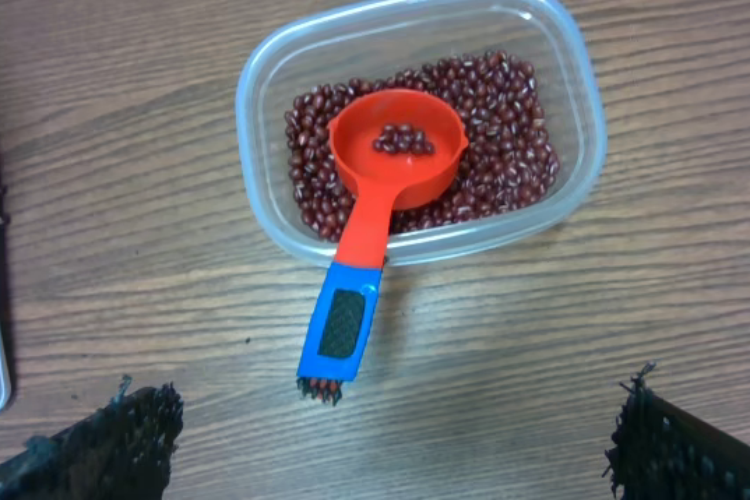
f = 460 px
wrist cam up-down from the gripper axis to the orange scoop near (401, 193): 0.009 m up
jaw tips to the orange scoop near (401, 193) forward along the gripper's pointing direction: 0.120 m
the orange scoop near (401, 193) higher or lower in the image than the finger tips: higher
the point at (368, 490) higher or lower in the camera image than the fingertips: lower
